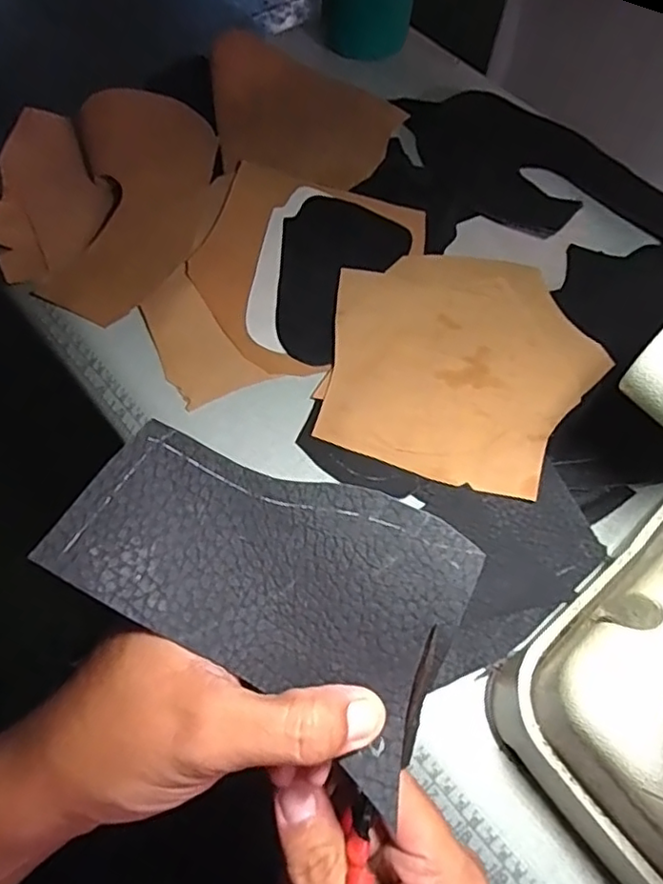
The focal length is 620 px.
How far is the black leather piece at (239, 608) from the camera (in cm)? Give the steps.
Endpoints: (28, 556), (394, 832)
True span ≈ 16.8 cm
Span in pixels = √((394 - 28)² + (832 - 556)²) = 458 px
Depth = focal length × true span / span in pixels = 620 × 16.8 / 458 = 22.7 cm
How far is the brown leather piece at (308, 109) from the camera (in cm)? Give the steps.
Endpoints: (210, 65), (386, 153)
True span ≈ 16.7 cm
Span in pixels = √((386 - 210)² + (153 - 65)²) = 197 px
Depth = focal length × true span / span in pixels = 620 × 16.7 / 197 = 52.6 cm
